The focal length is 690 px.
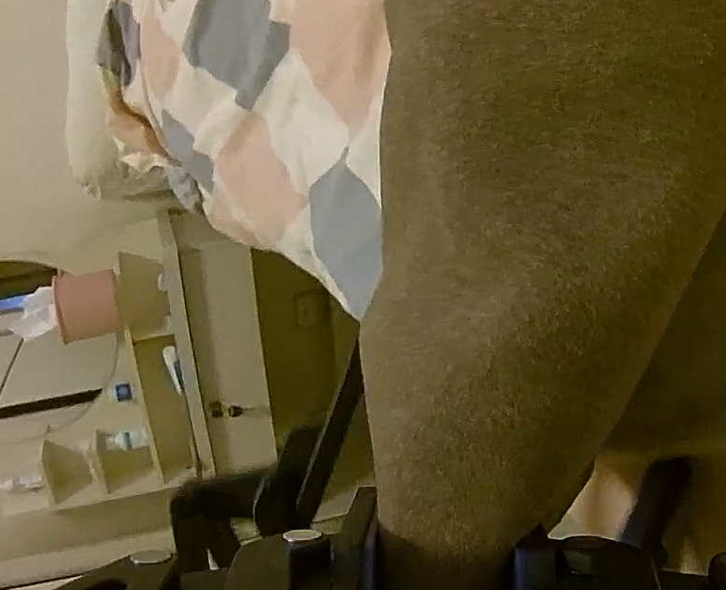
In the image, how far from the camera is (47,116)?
3.870 ft

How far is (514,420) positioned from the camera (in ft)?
0.334

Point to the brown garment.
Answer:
[572, 113]

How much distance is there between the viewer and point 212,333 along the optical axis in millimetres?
1082

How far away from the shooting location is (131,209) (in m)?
1.284

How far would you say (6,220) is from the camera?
120.8 centimetres

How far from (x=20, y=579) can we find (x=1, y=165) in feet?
3.002

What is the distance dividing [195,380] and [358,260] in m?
0.738

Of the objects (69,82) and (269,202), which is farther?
(69,82)

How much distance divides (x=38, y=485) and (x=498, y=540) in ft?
4.969

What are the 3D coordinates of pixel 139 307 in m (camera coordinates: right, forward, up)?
(-0.435, 1.312, -0.021)

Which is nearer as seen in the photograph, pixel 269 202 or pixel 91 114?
pixel 269 202

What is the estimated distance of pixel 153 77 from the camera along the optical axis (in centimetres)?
75.0

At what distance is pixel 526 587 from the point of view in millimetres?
89

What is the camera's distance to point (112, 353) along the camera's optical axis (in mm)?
1378

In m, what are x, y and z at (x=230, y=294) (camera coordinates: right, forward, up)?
(-0.206, 1.075, 0.002)

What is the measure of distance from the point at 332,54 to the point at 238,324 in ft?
2.424

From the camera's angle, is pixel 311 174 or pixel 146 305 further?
pixel 146 305
